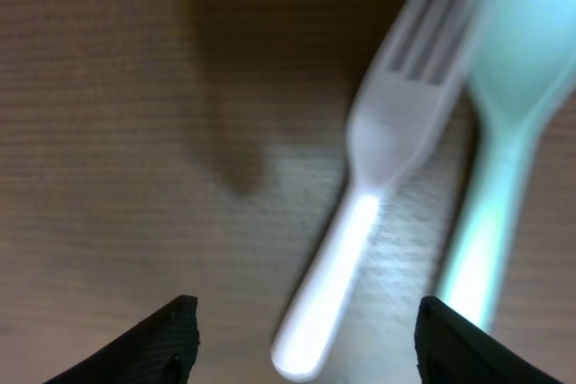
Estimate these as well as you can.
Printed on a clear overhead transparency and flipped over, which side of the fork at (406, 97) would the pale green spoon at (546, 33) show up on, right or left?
Left

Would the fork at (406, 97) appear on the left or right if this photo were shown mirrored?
Left

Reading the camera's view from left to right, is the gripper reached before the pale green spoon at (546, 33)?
Yes

